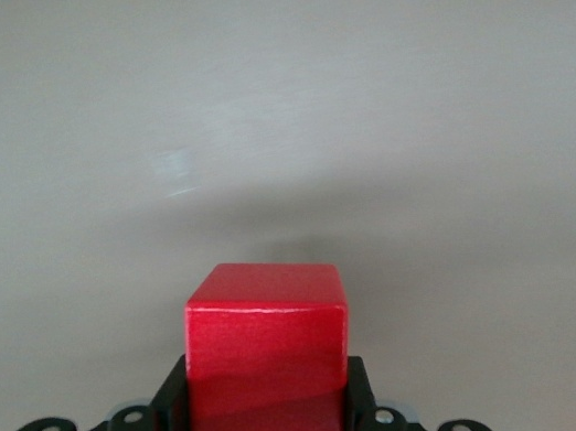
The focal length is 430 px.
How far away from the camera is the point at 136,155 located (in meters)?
0.29

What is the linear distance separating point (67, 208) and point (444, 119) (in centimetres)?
27.0

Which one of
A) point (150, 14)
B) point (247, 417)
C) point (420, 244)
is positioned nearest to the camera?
point (247, 417)

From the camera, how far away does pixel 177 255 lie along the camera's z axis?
1.004ft

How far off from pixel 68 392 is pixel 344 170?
26.2 cm

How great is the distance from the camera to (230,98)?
0.29 m

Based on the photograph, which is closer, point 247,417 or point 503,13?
point 247,417

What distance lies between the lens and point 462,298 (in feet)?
1.03

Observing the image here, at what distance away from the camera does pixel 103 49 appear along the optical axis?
0.28m

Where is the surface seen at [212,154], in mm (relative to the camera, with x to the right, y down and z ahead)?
(-52, -42, 296)

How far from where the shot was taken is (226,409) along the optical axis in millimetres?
133

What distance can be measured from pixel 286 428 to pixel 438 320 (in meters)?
0.22

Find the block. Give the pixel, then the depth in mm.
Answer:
(266,333), 130 mm

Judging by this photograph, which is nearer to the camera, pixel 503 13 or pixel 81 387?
pixel 503 13

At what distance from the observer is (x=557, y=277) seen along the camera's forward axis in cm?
31.4

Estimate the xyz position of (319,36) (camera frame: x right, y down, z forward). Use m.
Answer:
(0.021, -0.120, 0.286)

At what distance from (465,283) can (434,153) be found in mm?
100

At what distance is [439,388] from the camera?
12.82 inches
